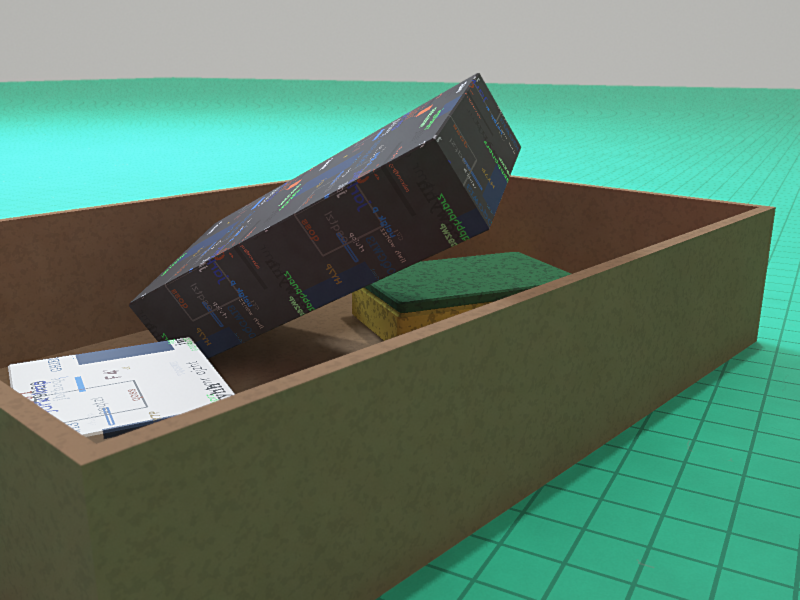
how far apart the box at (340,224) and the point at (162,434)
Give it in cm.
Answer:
17
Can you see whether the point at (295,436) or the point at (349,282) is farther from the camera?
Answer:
point at (349,282)
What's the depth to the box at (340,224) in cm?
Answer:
32
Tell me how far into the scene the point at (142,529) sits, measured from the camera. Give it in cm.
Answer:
17
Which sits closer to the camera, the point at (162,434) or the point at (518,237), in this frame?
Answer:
point at (162,434)
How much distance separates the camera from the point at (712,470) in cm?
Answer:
30
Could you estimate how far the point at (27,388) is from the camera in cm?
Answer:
29
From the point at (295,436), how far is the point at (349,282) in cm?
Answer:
15
